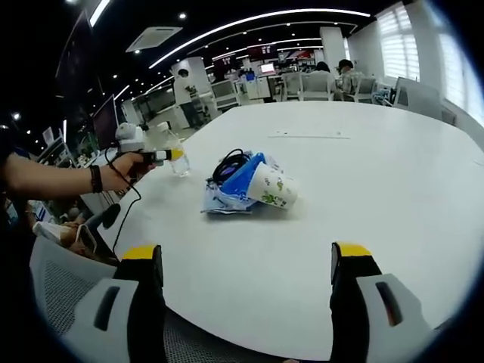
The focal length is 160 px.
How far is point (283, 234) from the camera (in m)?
0.243
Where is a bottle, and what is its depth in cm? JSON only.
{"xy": [180, 165], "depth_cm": 45.2}
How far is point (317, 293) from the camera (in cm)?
15.1
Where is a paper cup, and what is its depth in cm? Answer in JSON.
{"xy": [271, 188], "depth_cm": 25.5}
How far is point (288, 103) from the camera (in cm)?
96.1
